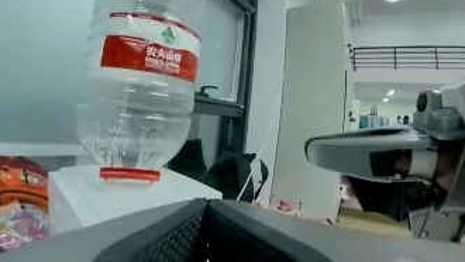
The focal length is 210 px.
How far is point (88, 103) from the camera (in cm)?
33.6
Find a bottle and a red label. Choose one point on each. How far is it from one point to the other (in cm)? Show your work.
Bottle: at (134, 113), depth ≈ 33.7 cm
Red label: at (124, 52), depth ≈ 32.4 cm
Difference across the image ≈ 9.9 cm
Depth difference = 33.7 − 32.4 = 1.3 cm
Total distance = √(difference across the image² + depth difference²) = √(9.9² + 1.3²) = 10.0 cm
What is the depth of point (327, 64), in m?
1.192
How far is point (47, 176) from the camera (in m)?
0.591
